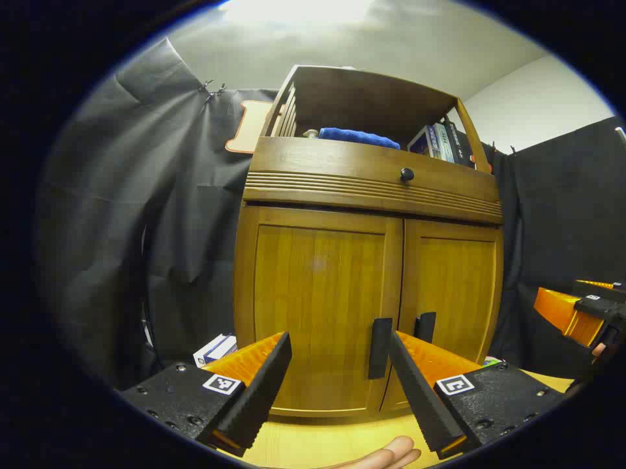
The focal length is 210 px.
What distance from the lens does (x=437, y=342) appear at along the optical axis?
0.954 feet

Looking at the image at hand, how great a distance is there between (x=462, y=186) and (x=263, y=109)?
2.645 feet

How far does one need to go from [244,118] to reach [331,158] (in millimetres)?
624

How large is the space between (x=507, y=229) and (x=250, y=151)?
1280 millimetres

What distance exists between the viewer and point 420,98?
487 mm

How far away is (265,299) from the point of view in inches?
11.78

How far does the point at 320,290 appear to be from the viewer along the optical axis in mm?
306

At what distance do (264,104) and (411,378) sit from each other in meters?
1.00

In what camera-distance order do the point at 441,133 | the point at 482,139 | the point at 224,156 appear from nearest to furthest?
1. the point at 441,133
2. the point at 224,156
3. the point at 482,139

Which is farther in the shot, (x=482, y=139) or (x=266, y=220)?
(x=482, y=139)

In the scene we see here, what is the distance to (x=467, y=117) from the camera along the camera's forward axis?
1.347 ft

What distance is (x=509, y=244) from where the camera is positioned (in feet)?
2.32

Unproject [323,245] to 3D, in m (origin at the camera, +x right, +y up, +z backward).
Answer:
(0.016, -0.019, -0.316)

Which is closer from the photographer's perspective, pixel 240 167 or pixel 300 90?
pixel 300 90

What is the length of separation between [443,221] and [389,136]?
57.7cm

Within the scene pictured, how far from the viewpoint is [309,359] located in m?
0.29

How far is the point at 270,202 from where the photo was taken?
324mm

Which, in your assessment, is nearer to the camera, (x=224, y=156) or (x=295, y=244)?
(x=295, y=244)

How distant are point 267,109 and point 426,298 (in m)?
0.92

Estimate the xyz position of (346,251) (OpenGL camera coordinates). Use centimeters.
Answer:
(5.1, -2.9, -31.6)

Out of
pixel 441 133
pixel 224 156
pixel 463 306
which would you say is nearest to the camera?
pixel 463 306

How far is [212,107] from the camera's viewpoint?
68.8 cm

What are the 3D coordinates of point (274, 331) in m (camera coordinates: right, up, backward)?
(-0.066, -0.171, -0.293)
